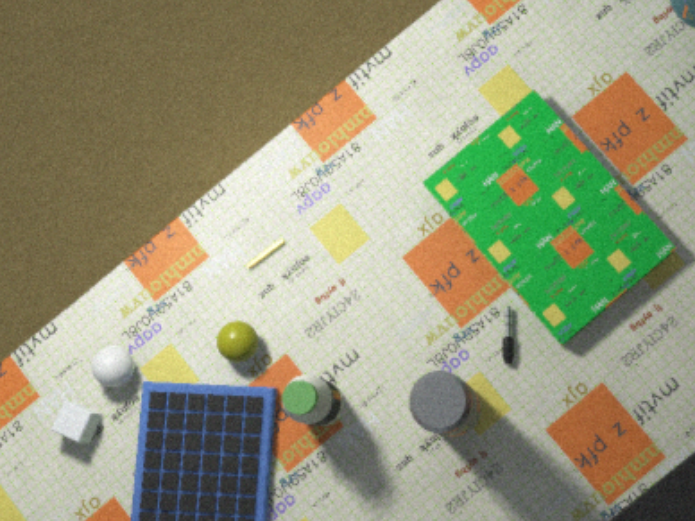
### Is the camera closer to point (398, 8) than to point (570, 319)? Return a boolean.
false

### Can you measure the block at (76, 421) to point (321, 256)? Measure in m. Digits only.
0.28

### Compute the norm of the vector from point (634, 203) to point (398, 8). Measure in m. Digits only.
0.96

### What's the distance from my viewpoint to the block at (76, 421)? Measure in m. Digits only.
1.25

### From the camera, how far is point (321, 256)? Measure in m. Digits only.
1.27

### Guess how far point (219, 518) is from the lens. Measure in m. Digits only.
1.22

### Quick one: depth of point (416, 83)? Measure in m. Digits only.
1.28

